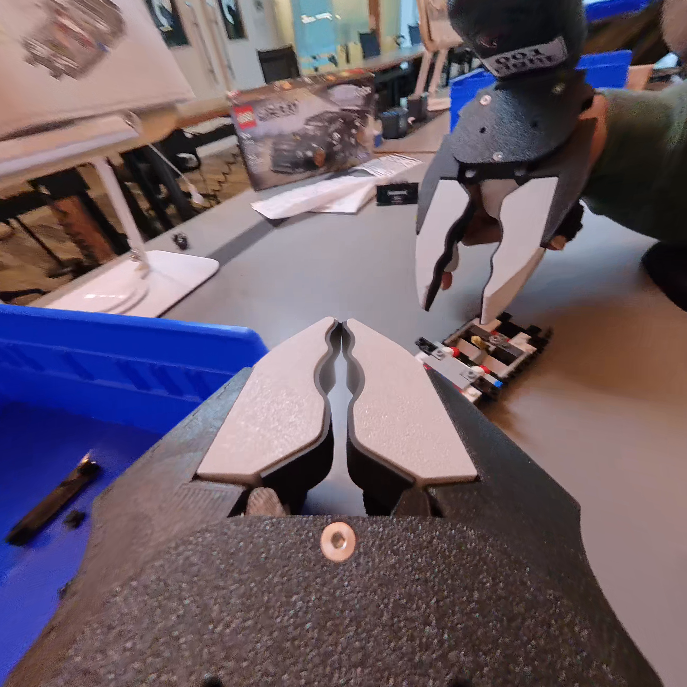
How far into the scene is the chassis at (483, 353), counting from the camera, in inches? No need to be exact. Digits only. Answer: 8
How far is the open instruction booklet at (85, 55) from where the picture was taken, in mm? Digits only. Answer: 235
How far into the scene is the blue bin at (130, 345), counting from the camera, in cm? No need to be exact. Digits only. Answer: 15
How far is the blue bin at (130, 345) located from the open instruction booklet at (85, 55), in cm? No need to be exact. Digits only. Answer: 27
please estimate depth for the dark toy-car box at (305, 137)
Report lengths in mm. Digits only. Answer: 544
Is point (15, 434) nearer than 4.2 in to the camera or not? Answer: Nope
